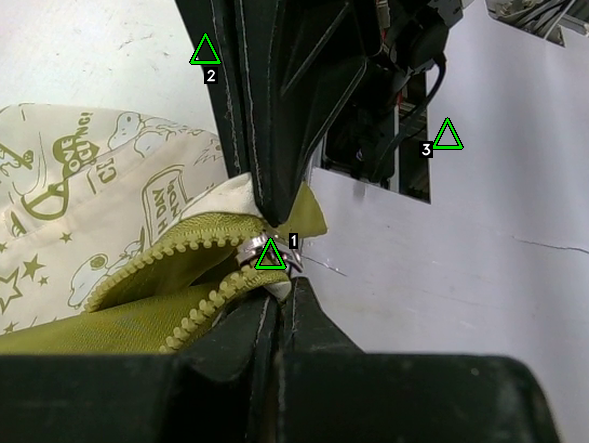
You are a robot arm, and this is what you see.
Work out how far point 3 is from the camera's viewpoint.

0.466 metres

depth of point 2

0.125 metres

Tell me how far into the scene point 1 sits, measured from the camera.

0.119 metres

